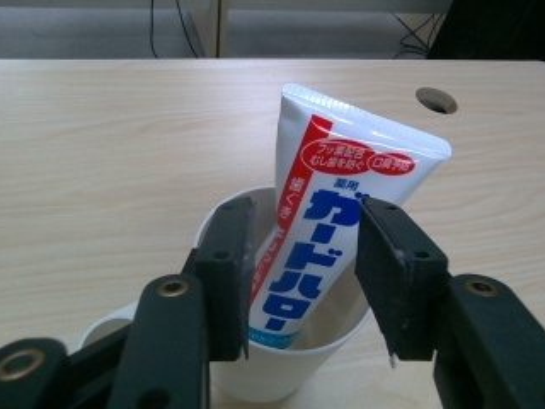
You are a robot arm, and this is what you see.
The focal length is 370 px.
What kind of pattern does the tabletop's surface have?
Pale wood grain
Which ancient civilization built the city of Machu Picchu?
The Inca
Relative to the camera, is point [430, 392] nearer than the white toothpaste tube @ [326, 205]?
nope
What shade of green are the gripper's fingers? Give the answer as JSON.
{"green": false, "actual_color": "black"}
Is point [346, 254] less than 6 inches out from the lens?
yep
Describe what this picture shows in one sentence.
A black two-fingered gripper is positioned around a white tube with red and blue Japanese lettering that stands in a white cup on a pale wooden table.
